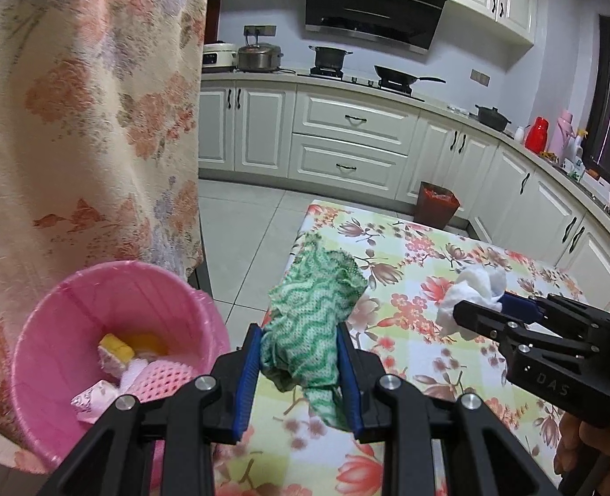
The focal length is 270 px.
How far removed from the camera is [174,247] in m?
0.521

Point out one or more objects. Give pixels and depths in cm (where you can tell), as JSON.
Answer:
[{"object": "red liner", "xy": [433, 203], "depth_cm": 151.5}, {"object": "tissue", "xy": [473, 287], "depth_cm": 18.2}, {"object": "flowered curtain", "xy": [70, 128]}, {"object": "pink bin", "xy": [78, 300], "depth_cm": 24.5}, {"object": "crumpled green-and-white wavy cloth", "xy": [313, 311], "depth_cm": 11.5}]

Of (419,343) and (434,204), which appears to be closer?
(419,343)

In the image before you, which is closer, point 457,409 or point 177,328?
point 457,409

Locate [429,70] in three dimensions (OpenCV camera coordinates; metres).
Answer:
(0.958, -1.373, 1.611)

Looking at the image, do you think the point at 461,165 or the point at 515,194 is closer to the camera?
the point at 515,194

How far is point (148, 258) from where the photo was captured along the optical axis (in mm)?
379

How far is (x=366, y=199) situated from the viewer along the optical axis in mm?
1815

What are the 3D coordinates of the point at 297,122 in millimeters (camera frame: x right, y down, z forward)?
(-45, -774, 1559)

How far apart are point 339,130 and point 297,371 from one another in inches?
65.26

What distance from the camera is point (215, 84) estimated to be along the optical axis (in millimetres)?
1448

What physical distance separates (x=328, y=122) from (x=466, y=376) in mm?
1559

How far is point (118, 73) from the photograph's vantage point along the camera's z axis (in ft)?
0.813

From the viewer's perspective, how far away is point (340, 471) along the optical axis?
19.1 cm

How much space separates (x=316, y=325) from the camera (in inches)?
4.32

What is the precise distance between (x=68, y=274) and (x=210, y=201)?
4.882ft

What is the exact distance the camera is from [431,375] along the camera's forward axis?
28.1 centimetres

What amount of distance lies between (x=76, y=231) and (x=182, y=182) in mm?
286
